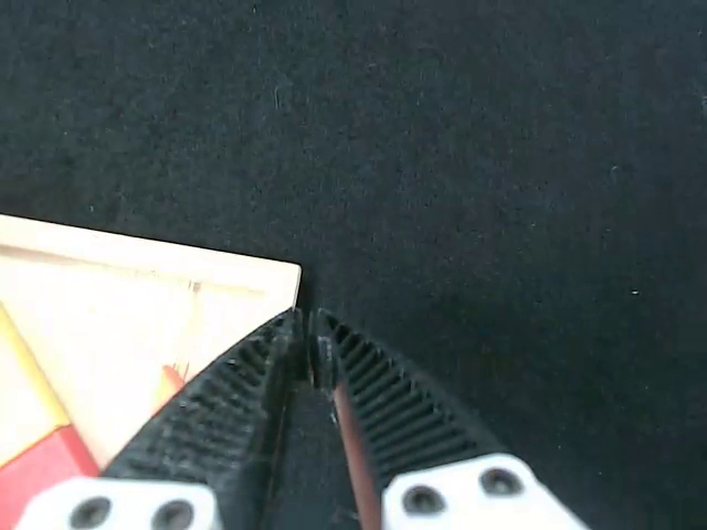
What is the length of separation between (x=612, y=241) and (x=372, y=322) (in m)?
0.09

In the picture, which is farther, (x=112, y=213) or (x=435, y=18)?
(x=435, y=18)

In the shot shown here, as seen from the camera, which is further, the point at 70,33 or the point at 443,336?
the point at 70,33

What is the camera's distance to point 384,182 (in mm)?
181

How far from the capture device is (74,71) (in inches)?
7.50

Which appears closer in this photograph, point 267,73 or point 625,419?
point 625,419

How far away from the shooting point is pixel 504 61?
0.641ft

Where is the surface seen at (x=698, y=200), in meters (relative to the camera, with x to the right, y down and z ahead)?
(0.129, -0.021, 0.185)

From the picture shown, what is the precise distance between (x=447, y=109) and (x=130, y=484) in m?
0.16

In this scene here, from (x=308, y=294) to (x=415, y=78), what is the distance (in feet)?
0.30

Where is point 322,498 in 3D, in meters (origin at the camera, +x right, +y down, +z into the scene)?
(-0.008, 0.075, 0.156)

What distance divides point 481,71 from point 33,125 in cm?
16.8

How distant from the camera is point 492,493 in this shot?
78 mm

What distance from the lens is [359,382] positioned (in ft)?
0.35

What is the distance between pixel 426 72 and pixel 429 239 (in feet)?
0.22

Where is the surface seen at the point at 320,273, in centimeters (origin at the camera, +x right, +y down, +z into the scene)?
(-0.9, 0.6, 17.3)

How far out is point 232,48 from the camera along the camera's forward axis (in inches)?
7.63

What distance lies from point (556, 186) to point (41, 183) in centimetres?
18.5

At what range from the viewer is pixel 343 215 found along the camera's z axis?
0.18 m

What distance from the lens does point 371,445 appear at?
0.291 feet

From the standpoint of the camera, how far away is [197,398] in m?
0.10
